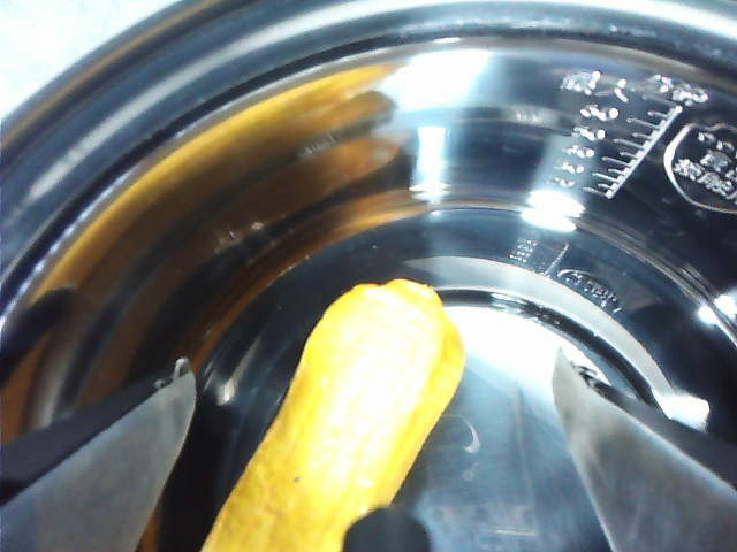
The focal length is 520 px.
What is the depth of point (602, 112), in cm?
12.6
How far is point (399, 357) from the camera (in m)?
0.128
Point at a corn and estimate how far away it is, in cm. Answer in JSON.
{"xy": [352, 426], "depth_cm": 12.6}
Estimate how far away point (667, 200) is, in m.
0.143
